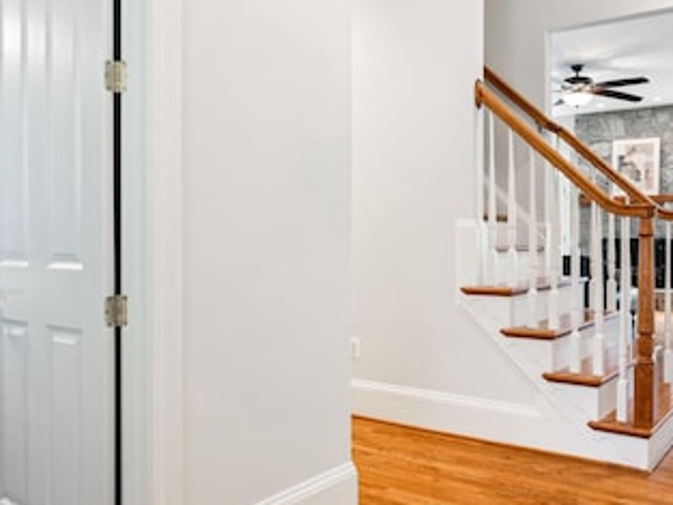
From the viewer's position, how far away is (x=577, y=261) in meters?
3.60

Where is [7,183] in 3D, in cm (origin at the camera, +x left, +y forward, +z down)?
(107, 230, -23)

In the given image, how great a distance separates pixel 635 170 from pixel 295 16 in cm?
861

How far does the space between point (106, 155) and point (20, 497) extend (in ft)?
3.79

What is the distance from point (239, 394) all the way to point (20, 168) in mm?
1010

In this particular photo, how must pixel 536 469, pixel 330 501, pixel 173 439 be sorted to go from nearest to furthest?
pixel 173 439 < pixel 330 501 < pixel 536 469

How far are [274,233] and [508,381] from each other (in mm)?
1737

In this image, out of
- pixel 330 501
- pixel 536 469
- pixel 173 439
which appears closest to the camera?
pixel 173 439

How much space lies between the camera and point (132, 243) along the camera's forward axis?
6.27ft

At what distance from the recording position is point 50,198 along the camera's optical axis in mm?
2134

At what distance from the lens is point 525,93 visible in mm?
4396

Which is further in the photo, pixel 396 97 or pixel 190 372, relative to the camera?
pixel 396 97

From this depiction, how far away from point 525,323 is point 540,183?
158cm

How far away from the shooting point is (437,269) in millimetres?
3650

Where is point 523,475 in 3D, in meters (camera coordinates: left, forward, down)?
(-0.84, 3.00, 1.00)

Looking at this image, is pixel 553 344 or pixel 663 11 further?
pixel 663 11

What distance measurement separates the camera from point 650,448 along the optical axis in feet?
9.87

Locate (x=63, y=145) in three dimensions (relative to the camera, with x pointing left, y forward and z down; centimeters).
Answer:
(81, 208, -32)

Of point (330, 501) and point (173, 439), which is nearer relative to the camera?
point (173, 439)

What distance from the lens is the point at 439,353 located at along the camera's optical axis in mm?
3652

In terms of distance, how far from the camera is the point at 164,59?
6.16ft

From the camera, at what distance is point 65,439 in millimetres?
2084

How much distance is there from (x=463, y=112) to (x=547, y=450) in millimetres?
1780
